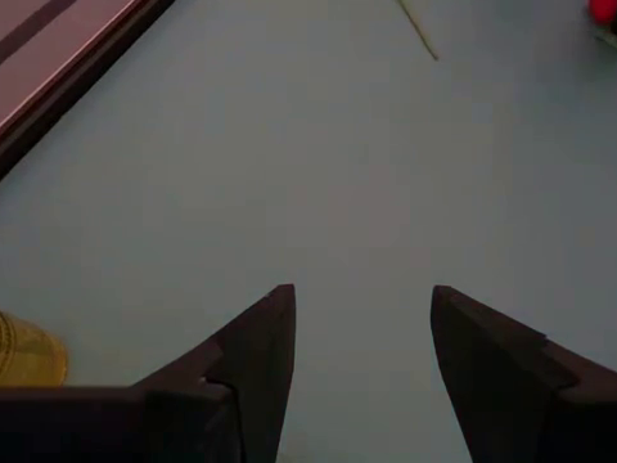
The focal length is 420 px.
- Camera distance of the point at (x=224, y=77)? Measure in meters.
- 0.439 meters.
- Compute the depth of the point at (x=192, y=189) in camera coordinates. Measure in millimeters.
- 381 millimeters.
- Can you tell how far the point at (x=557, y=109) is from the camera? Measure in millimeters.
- 467 millimeters.
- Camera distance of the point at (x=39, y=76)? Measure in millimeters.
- 405 millimeters.
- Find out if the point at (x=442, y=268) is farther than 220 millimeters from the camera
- Yes.
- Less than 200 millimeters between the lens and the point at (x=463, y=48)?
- No.
